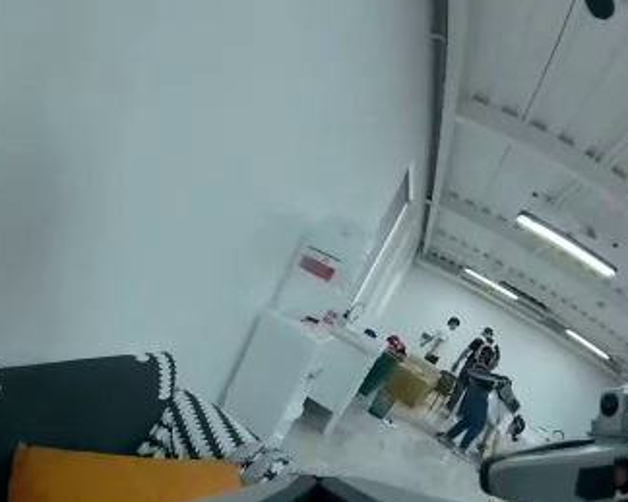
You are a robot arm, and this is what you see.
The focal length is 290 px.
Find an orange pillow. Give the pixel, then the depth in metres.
(105,483), 0.37 m

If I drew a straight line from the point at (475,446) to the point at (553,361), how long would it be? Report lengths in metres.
approximately 3.84 m

